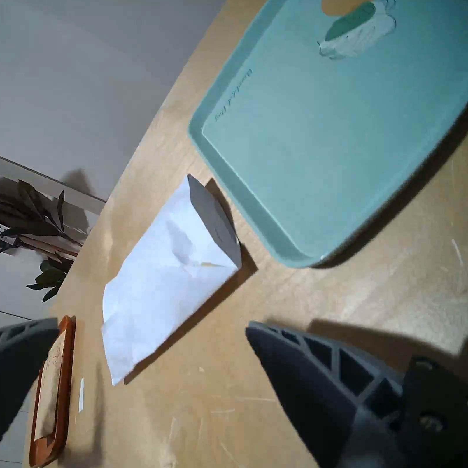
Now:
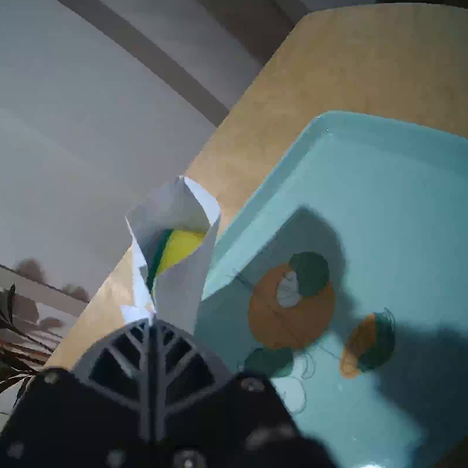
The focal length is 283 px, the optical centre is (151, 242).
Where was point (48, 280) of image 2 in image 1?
[95, 192]
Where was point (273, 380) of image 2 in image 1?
[359, 27]
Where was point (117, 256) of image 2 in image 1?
hidden
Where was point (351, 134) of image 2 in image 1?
out of view
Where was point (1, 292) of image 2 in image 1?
[51, 200]
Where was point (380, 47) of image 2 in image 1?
out of view
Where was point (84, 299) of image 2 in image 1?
hidden
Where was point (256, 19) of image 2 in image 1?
out of view
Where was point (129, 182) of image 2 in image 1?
[173, 78]
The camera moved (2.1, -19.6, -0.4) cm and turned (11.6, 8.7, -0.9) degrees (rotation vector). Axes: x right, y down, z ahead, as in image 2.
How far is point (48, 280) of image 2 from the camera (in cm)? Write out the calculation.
Same point in image 1: (95, 192)
Lens distortion: small
Corrected for the turn = (95, 192) rotated by (-11.6, -8.7, 0.9) degrees = (50, 248)
Parallax in y = 248 - 280 = -32 px
Pixels from centre = 248 - 242 = 6 px
Depth = (focal length · move down - pixels from centre · move ahead) / parallax = (283 · (-19.6) - 6 · (-0.4)) / (-32) = (-5546.8 - (-2.4)) / (-32) = -5544.4 / (-32) = 173.3 cm
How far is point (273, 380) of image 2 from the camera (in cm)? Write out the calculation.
Same point in image 1: (359, 27)
Lens distortion: too large to triangulate
Depth by eye ≈ 18.9 cm
